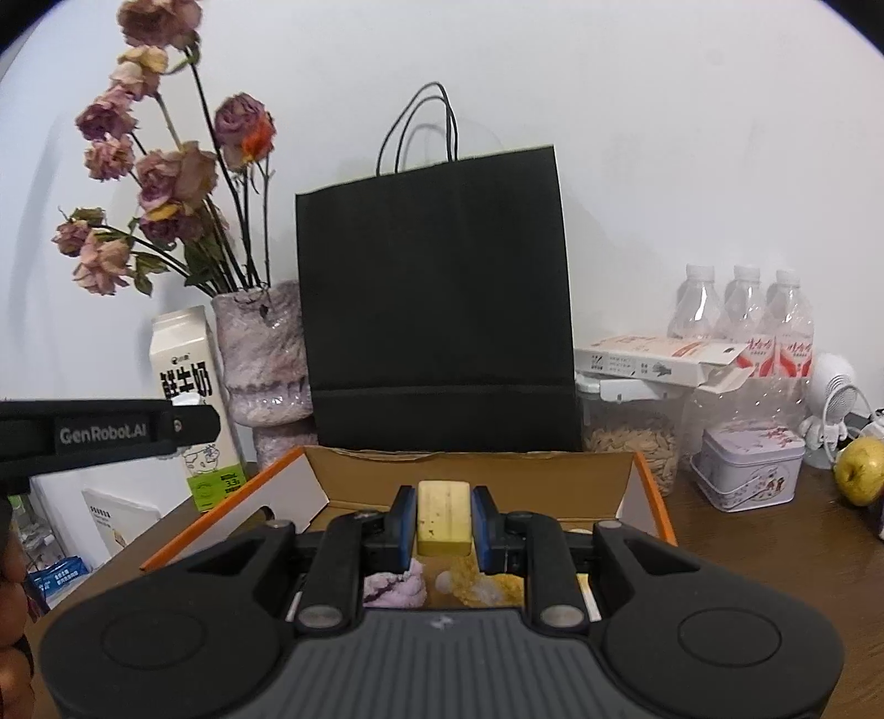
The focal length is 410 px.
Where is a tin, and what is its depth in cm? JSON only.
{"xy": [746, 468], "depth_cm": 29.8}
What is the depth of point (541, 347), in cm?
33.0
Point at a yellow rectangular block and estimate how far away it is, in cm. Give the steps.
Position in the image: (443, 517)
Edges: (445, 480), (445, 557)
Apparent span = 557 - 480 = 77 px
Actual span ≈ 2.3 cm
Distance from the camera = focal length * actual span / apparent span = 410 * 2.3 / 77 = 12.2 cm
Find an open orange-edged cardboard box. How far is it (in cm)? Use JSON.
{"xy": [470, 462], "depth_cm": 36.1}
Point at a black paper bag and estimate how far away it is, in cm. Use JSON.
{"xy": [437, 299], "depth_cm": 34.5}
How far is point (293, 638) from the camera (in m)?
0.050
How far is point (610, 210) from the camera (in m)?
0.386
